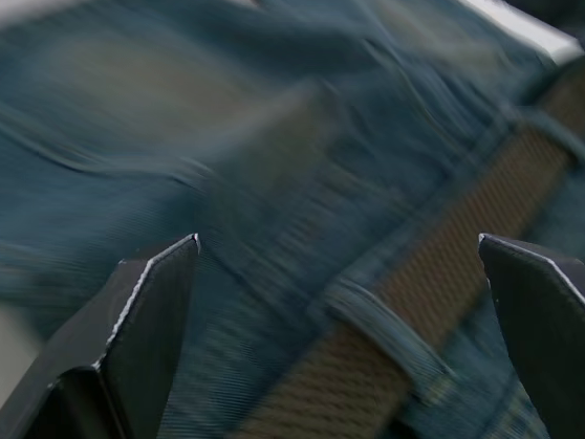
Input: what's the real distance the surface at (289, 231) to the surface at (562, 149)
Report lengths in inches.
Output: 6.8 inches
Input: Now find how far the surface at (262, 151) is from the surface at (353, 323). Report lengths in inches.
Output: 4.1 inches
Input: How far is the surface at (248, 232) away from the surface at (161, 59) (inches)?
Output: 5.6 inches
